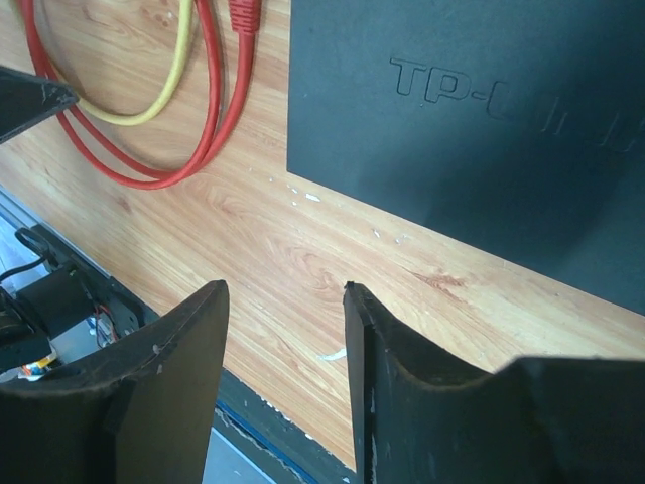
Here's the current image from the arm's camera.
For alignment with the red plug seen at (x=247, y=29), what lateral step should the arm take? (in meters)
Left 0.016 m

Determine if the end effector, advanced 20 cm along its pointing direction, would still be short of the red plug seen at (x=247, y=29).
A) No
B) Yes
A)

